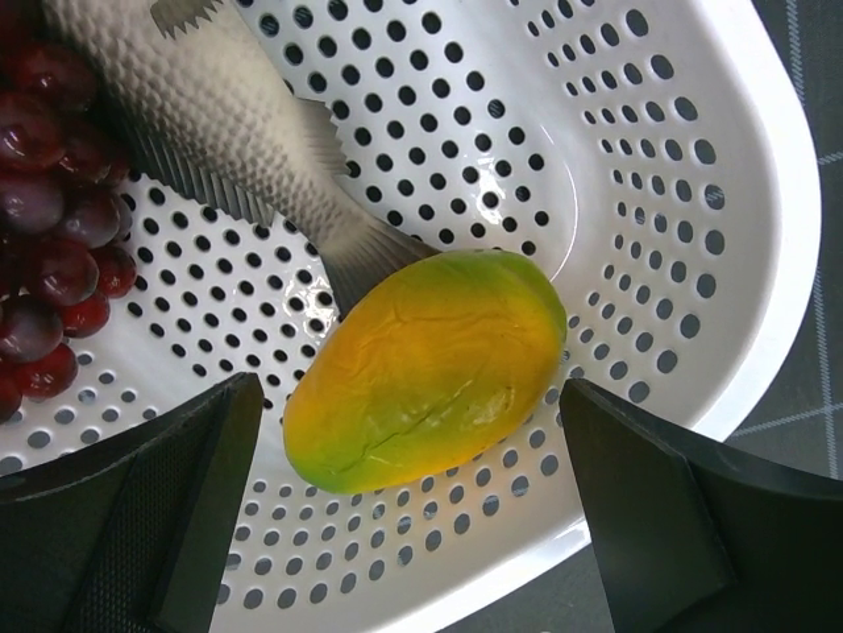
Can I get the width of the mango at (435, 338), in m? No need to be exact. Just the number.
0.06
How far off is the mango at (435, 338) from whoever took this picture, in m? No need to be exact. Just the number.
0.15
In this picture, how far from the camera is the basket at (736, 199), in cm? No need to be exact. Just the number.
12
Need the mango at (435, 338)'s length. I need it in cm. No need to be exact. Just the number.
10
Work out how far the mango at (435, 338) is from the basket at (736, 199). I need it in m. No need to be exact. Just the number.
0.08
